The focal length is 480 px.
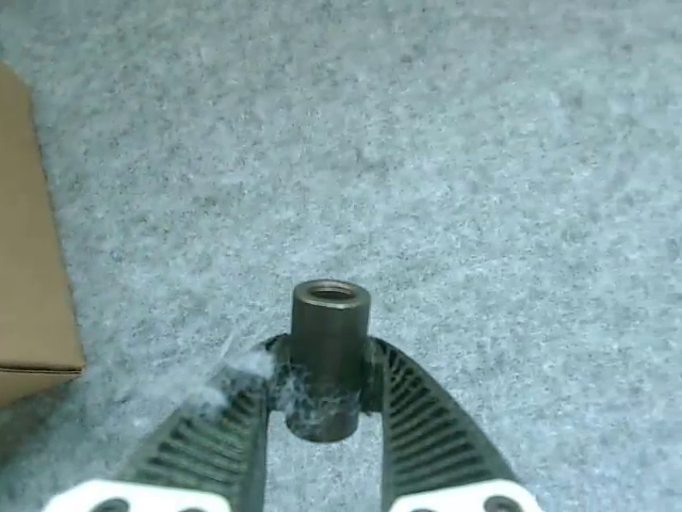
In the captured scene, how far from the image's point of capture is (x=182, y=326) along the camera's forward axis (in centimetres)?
20.0

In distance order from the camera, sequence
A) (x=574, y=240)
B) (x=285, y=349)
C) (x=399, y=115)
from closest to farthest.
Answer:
(x=285, y=349) < (x=574, y=240) < (x=399, y=115)

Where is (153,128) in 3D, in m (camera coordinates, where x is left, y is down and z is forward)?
(0.094, -0.060, 0.226)

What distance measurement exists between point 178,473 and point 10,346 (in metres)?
0.118

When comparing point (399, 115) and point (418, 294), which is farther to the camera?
point (399, 115)

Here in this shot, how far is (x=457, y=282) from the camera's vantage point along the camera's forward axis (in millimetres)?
193

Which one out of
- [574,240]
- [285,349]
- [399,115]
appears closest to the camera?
[285,349]

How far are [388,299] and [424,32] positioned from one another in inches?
5.00

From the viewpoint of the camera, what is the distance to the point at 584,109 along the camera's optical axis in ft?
0.681

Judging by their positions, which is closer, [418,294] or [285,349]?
[285,349]

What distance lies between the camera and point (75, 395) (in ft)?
0.647

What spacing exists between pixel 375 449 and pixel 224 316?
80mm

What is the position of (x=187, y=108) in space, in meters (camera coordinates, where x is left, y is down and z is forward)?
(0.079, -0.070, 0.227)

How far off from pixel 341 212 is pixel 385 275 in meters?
0.033

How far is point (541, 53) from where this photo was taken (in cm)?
21.6

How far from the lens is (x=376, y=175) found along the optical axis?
0.685 ft

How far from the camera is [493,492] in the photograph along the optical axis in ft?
0.250

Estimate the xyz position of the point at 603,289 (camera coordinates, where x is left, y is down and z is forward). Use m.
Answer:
(-0.097, 0.013, 0.187)

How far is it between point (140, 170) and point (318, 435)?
16.4cm

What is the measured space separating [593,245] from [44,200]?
0.775ft

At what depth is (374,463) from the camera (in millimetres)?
179

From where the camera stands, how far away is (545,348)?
184mm
